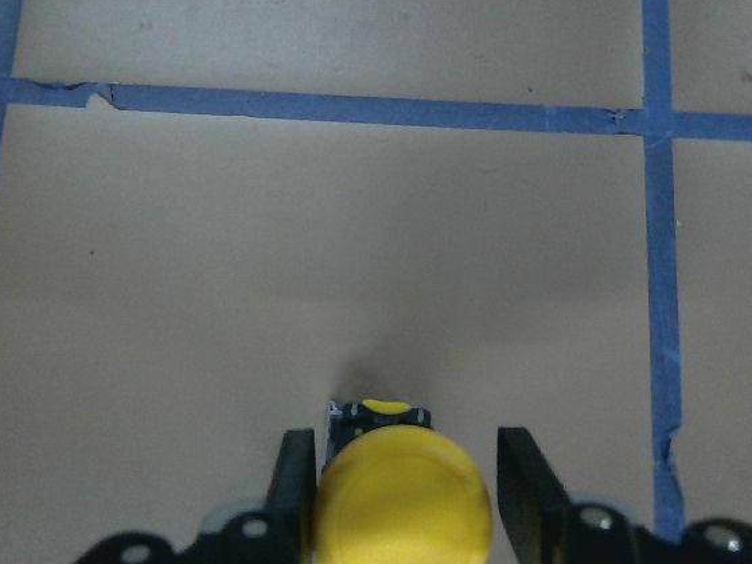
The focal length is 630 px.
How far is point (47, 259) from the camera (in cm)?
22.0
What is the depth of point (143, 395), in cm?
21.2
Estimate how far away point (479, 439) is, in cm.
20.8
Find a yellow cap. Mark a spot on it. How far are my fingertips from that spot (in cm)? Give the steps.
Where the fingertips would meet: pixel (405, 466), depth ≈ 16.0 cm
Yellow cap: pixel (402, 496), depth ≈ 14.1 cm
Forward = object depth - fingertip depth = 14.1 - 16.0 = -1.9 cm
Right of the fingertips ≈ -0.2 cm
Down from the fingertips ≈ 0.0 cm
Total distance = sqrt(forward^2 + right^2 + down^2) = sqrt((-1.9)^2 + (-0.2)^2 + 0.0^2) = 1.9 cm
